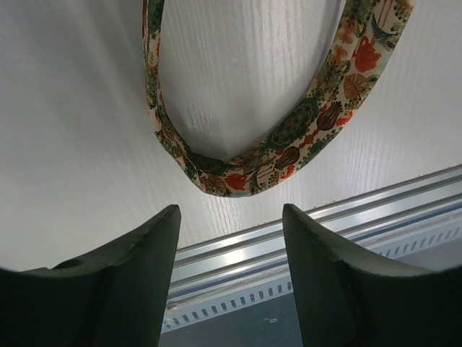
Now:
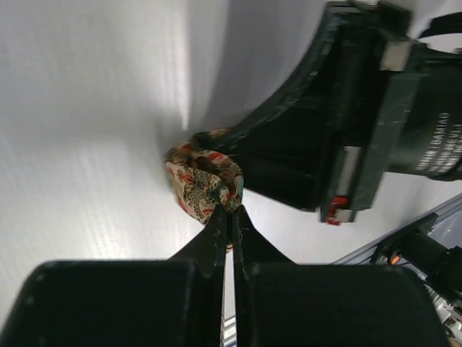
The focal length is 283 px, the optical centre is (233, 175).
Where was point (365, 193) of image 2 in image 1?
moved
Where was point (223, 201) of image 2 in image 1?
moved
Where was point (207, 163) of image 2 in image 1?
moved
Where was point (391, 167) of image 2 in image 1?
moved
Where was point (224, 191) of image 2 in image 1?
moved
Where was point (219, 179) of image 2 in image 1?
moved
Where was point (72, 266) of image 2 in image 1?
on the gripper
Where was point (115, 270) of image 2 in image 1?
on the gripper
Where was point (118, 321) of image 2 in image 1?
on the gripper
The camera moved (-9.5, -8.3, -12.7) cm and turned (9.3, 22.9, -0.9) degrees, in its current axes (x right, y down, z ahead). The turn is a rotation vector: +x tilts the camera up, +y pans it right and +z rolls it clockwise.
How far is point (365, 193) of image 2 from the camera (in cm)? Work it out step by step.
Same point in image 1: it moved, so can't triangulate
Estimated depth ≈ 13.1 cm
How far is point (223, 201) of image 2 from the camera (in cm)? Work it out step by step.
Same point in image 1: it moved, so can't triangulate
Estimated depth ≈ 14.0 cm
